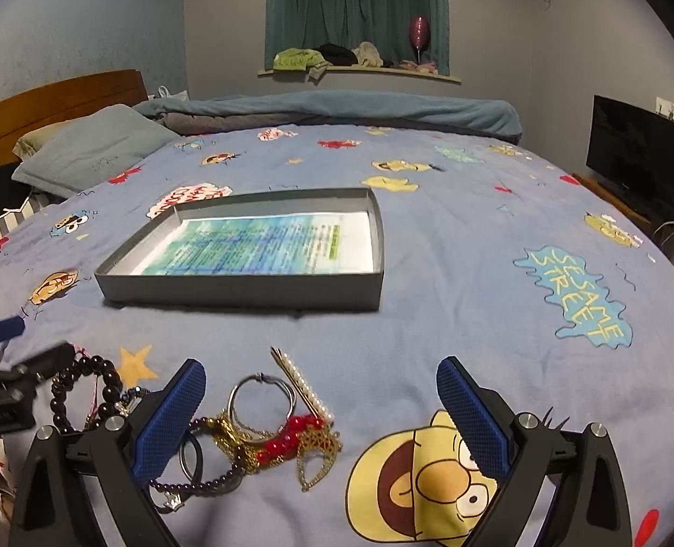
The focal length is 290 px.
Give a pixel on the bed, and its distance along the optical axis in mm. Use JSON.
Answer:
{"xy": [463, 237], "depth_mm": 319}

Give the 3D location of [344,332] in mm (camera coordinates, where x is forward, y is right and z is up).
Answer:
(205, 5, -43)

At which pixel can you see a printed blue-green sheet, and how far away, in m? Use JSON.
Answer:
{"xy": [256, 247], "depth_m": 0.317}

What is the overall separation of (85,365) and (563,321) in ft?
1.410

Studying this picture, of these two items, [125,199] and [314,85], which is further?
[314,85]

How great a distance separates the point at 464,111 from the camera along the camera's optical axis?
0.996m

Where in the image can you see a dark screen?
(636, 162)

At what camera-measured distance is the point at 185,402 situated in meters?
0.081

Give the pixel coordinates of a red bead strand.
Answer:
[289,437]

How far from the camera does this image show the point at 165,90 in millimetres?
1538

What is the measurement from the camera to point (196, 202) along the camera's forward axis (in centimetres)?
37.9

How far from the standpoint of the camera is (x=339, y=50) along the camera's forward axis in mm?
1872

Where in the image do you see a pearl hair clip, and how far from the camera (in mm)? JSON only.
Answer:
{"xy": [308, 388], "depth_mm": 166}

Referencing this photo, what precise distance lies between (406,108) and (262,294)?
113.4cm

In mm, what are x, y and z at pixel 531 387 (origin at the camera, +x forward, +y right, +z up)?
(157, 138, -78)

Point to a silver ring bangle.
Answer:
[263,397]

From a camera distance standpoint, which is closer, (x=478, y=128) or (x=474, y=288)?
(x=474, y=288)

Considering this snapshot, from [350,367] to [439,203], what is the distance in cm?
31.8

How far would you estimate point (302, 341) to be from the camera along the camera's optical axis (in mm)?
201

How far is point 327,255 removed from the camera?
29.5 cm

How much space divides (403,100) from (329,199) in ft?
3.228

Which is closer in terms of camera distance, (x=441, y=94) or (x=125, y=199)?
(x=125, y=199)

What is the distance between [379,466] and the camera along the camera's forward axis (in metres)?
0.130
